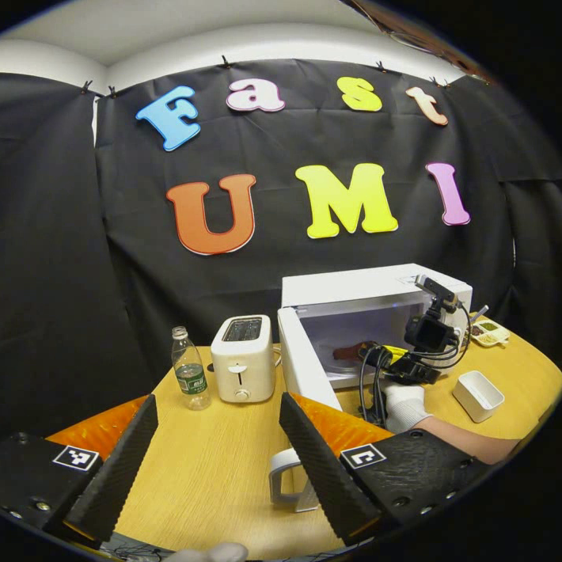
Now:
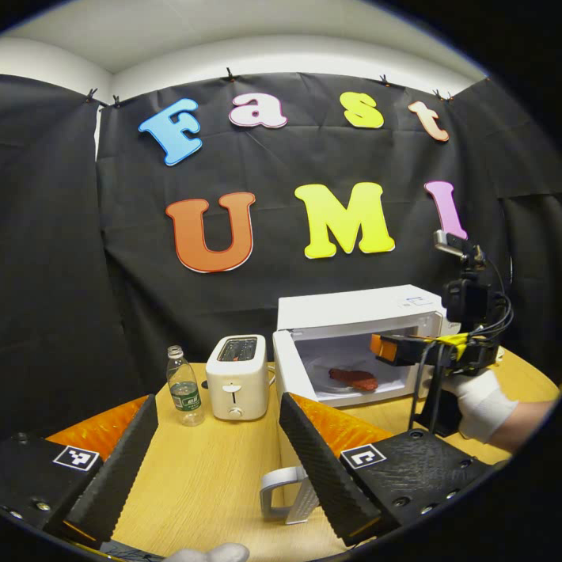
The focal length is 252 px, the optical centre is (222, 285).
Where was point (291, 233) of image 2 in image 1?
[293, 214]
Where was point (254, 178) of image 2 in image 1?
[254, 160]
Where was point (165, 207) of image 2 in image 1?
[165, 192]
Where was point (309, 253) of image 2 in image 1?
[311, 233]
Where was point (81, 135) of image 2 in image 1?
[79, 125]
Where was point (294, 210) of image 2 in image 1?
[295, 190]
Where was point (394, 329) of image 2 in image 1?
[400, 306]
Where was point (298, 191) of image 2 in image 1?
[298, 172]
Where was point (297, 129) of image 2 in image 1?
[295, 112]
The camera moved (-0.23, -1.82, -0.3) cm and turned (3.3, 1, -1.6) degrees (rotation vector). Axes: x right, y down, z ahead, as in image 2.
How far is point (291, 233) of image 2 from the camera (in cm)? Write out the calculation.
In image 1: (293, 214)
Lens distortion: too large to triangulate
Estimated depth ≈ 79.9 cm
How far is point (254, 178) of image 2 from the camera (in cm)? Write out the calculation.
In image 1: (254, 160)
Lens distortion: too large to triangulate
Estimated depth ≈ 79.1 cm
